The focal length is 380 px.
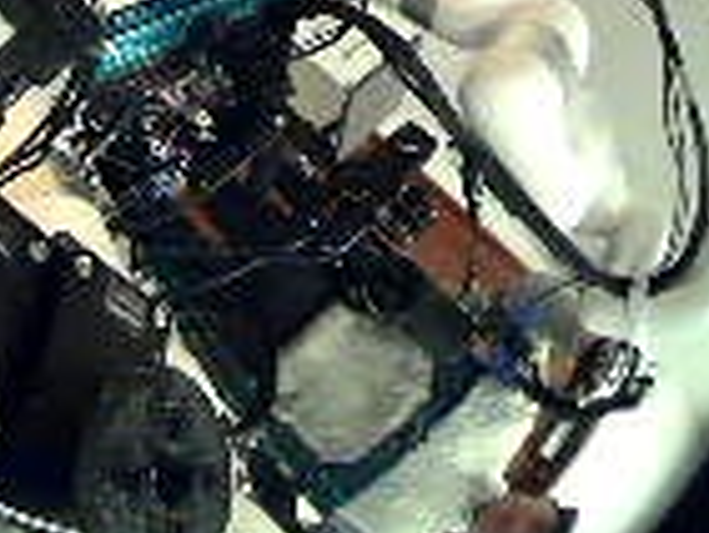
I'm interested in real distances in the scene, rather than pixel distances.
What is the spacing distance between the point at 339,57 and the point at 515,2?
932 mm

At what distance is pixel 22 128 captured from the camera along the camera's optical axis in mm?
171

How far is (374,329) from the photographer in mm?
751

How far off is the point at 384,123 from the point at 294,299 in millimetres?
1180

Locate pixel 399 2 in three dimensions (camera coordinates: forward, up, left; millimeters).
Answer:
(370, 270, -71)

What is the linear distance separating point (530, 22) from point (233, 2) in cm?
31.3

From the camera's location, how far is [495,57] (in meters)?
0.319

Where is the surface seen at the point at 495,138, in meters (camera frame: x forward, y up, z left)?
(0.335, 0.094, -0.124)

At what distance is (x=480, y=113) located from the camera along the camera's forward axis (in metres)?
0.329

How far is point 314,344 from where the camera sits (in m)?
0.739

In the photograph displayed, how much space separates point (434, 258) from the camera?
5.490 feet

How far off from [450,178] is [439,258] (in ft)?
1.043

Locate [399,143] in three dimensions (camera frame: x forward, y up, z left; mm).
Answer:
(307, 91, -38)

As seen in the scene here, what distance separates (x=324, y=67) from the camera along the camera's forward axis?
1.105m

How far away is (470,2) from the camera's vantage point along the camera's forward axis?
0.335 meters

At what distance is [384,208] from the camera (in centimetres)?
29.2
